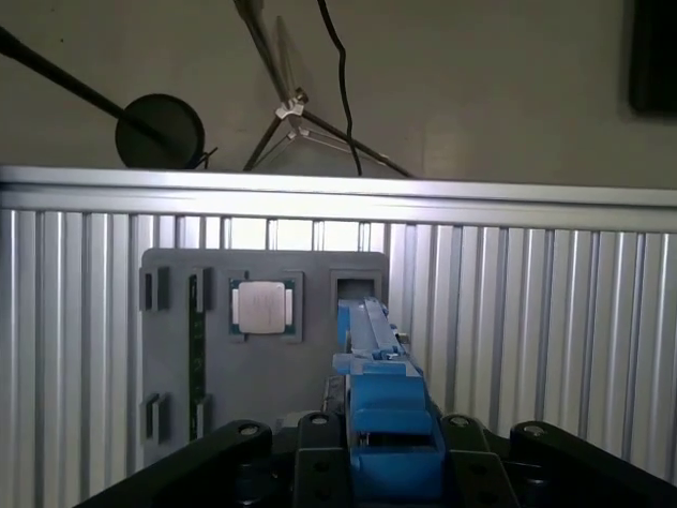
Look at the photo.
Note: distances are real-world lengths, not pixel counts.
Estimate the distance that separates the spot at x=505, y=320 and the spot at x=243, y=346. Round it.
Approx. 9 inches
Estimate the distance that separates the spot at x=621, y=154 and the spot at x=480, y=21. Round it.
Approx. 21 inches
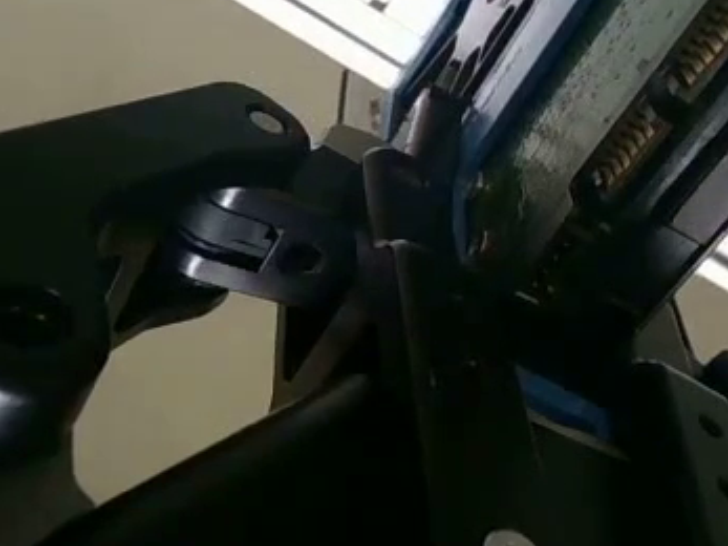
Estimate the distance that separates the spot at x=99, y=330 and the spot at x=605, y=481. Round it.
Approx. 2 inches
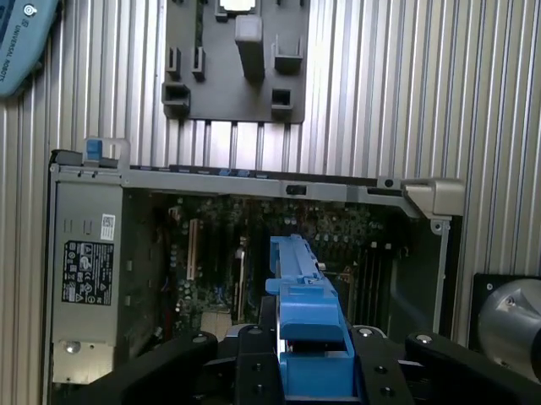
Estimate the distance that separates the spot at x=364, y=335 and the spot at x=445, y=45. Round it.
Approx. 21 inches
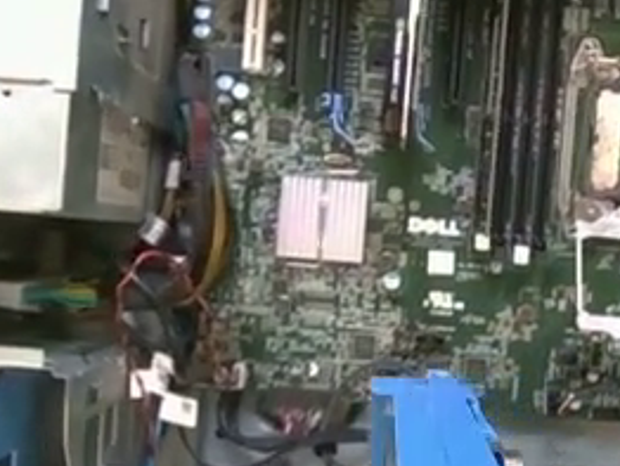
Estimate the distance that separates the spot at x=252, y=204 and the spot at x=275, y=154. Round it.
Approx. 1 inch
